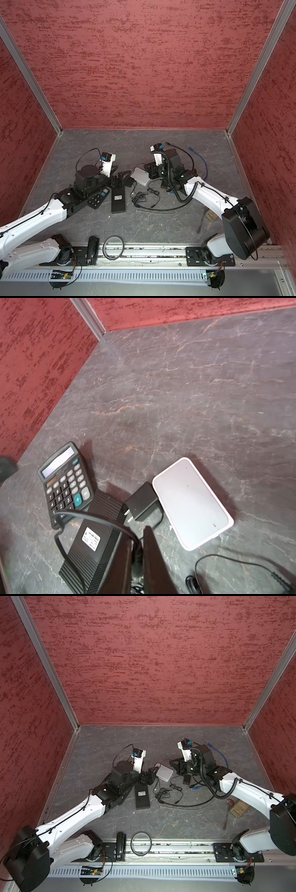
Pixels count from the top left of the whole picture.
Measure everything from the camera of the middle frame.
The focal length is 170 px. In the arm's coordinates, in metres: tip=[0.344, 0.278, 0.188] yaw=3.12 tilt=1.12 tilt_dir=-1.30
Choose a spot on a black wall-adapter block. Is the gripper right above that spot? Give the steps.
Black wall-adapter block: pixel (142, 501)
Going straight down, the gripper lands at: (196, 545)
Offset right in the image ≈ -0.069 m
Offset up in the image ≈ 0.058 m
Image right, in the arm's axes = (cos(yaw), sin(yaw)) = (cos(3.12), sin(3.12)) = (-1.000, 0.022)
Image up, in the arm's axes = (-sin(yaw), cos(yaw)) = (-0.022, -1.000)
Move = offset right · image right + offset up · image up = -0.069 · (-1.000, 0.022) + 0.058 · (-0.022, -1.000) = (0.068, -0.060) m
New position = tip + move = (0.344, 0.278) + (0.068, -0.060) = (0.412, 0.218) m
Length of the move = √(0.068² + (-0.060)²) = 0.091 m
Lined up (within 0.02 m)? 0.091 ≥ 0.02, so no
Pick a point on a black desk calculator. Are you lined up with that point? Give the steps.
Black desk calculator: pixel (65, 482)
Going straight down, the gripper lands at: (196, 545)
Offset right in the image ≈ -0.257 m
Offset up in the image ≈ 0.119 m
Image right, in the arm's axes = (cos(yaw), sin(yaw)) = (cos(3.12), sin(3.12)) = (-1.000, 0.022)
Image up, in the arm's axes = (-sin(yaw), cos(yaw)) = (-0.022, -1.000)
Move = offset right · image right + offset up · image up = -0.257 · (-1.000, 0.022) + 0.119 · (-0.022, -1.000) = (0.254, -0.125) m
New position = tip + move = (0.344, 0.278) + (0.254, -0.125) = (0.598, 0.153) m
Length of the move = √(0.254² + (-0.125)²) = 0.283 m
Lined up (within 0.02 m)? 0.283 ≥ 0.02, so no
